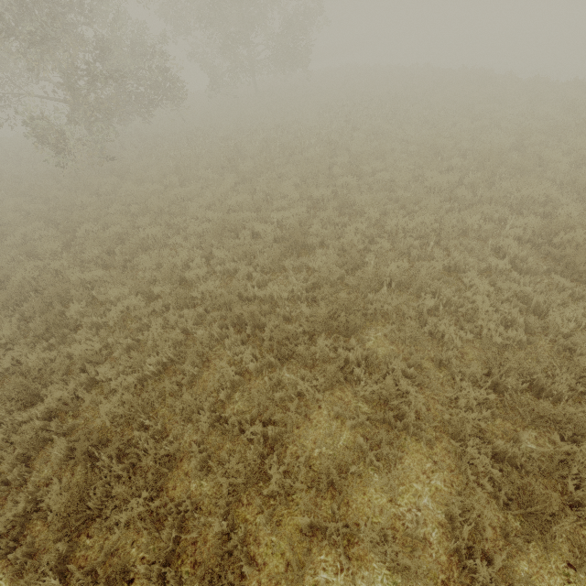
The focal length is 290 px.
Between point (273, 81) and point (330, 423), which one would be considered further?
point (273, 81)

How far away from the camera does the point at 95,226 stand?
9.57 metres

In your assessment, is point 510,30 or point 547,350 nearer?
point 547,350

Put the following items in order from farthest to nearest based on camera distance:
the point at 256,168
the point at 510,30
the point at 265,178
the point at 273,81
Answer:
the point at 510,30, the point at 273,81, the point at 256,168, the point at 265,178

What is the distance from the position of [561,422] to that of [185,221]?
33.0ft

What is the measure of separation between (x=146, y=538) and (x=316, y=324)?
143 inches

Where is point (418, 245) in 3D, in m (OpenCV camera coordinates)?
(2.96, -1.11, 6.88)

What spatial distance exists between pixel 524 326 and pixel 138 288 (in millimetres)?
8114

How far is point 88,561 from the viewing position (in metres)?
3.59

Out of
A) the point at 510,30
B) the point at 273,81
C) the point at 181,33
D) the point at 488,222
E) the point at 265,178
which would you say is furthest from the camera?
the point at 510,30

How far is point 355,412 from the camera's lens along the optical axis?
4414 millimetres

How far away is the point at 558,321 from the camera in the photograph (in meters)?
4.70

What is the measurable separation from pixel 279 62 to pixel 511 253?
23.7m

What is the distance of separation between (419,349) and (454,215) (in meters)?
4.28

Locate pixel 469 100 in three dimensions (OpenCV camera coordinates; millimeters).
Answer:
(8986, -9826, 14938)

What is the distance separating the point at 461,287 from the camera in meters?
5.74

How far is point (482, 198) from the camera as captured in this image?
7727 millimetres

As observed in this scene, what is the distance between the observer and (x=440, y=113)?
1359 centimetres

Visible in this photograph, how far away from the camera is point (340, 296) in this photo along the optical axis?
5.39 meters

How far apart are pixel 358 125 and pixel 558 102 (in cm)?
940

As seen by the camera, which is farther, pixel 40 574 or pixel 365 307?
pixel 365 307

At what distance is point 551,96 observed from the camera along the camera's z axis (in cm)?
1363
